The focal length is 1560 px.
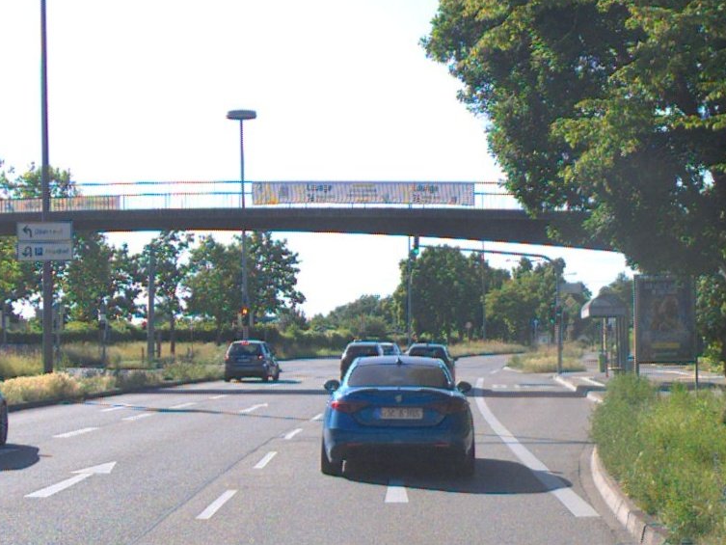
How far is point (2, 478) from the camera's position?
60.7 ft

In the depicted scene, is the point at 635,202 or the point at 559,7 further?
the point at 635,202

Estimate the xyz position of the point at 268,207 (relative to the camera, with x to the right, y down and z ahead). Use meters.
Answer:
(-3.40, -2.21, 56.24)

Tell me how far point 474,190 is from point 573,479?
122ft

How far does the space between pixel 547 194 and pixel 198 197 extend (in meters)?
35.0

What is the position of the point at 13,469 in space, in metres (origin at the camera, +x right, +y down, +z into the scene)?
(-4.53, 2.42, 20.15)

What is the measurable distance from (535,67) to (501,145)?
2.03m

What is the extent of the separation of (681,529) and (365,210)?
146ft

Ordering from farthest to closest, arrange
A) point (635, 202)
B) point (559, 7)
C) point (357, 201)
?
point (357, 201), point (635, 202), point (559, 7)

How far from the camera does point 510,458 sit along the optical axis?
22.4 metres

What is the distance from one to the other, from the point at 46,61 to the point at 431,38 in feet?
67.8

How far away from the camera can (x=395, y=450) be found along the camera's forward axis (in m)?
17.7

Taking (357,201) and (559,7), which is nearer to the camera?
(559,7)

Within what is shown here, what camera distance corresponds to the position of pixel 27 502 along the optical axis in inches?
628

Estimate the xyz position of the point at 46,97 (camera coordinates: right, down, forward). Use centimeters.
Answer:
(-856, -449, 4257)

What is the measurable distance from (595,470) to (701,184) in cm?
460

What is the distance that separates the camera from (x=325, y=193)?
184 ft

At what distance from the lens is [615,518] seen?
581 inches

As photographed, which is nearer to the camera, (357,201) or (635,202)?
(635,202)

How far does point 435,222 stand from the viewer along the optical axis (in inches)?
2244

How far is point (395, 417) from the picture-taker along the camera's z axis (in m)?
17.9

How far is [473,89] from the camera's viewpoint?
23.1m

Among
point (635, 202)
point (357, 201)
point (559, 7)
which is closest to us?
point (559, 7)
